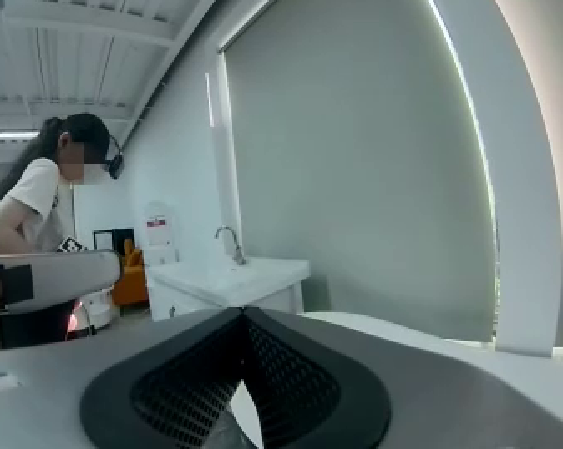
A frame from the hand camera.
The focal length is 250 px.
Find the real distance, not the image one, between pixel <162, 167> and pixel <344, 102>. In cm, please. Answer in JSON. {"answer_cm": 217.5}
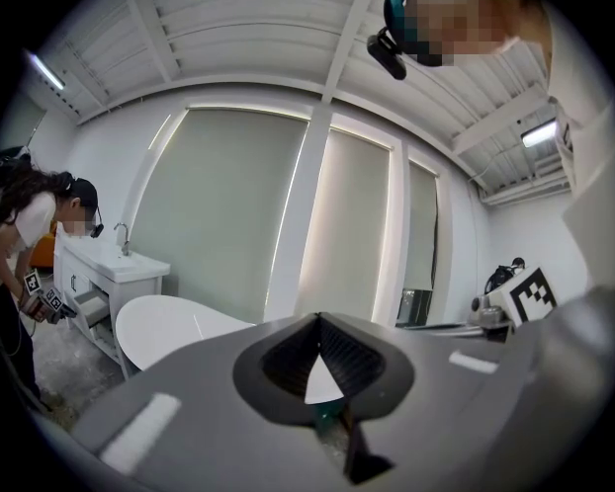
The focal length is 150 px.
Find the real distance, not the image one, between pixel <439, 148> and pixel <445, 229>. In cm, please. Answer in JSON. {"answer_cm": 101.1}
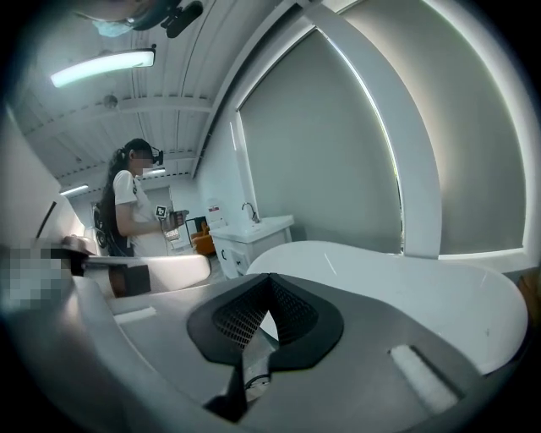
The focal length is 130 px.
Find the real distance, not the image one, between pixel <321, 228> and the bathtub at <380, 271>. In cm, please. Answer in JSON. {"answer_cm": 58.2}
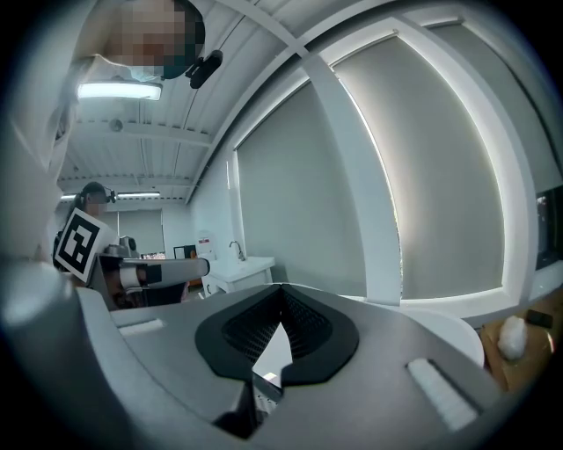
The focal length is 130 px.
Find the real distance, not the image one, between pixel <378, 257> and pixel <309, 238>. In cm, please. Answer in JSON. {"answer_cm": 57.8}
